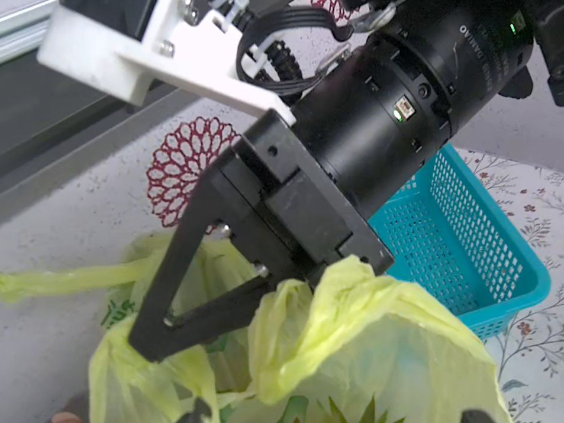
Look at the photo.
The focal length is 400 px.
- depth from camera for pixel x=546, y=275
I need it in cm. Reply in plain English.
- The camera is separated from pixel x=546, y=275 by 39.2 cm.
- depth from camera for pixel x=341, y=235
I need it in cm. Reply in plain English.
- The camera is separated from pixel x=341, y=235 by 13.2 cm.
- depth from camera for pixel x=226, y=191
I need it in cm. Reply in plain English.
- The camera is separated from pixel x=226, y=191 by 14.9 cm.
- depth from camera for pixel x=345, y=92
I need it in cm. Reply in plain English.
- The camera is separated from pixel x=345, y=92 by 14.8 cm.
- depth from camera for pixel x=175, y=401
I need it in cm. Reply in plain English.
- The camera is separated from pixel x=175, y=401 by 17.5 cm.
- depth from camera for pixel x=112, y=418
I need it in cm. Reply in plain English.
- The camera is separated from pixel x=112, y=418 by 16.9 cm.
